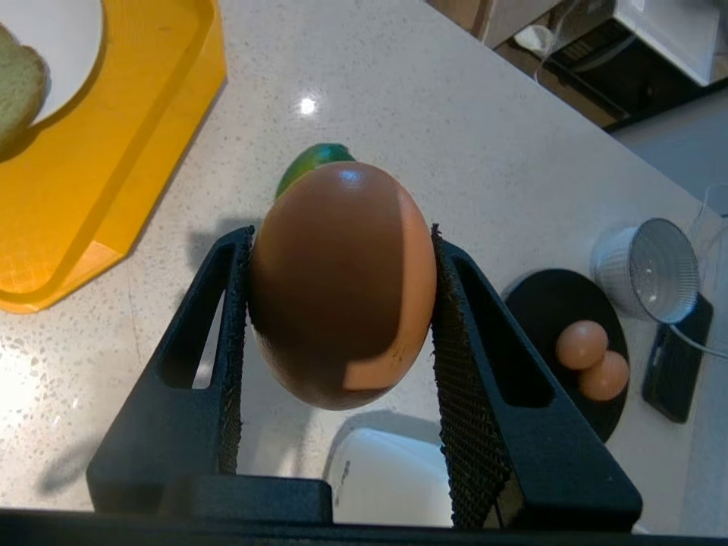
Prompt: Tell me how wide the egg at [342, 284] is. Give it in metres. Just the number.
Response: 0.039

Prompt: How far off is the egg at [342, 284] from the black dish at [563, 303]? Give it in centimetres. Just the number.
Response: 51.3

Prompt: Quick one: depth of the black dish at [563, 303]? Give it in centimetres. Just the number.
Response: 52.3

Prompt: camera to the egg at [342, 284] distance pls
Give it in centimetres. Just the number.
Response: 9.4

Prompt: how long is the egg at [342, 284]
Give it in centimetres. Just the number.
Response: 5.6

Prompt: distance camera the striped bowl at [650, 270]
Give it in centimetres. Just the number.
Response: 54.9

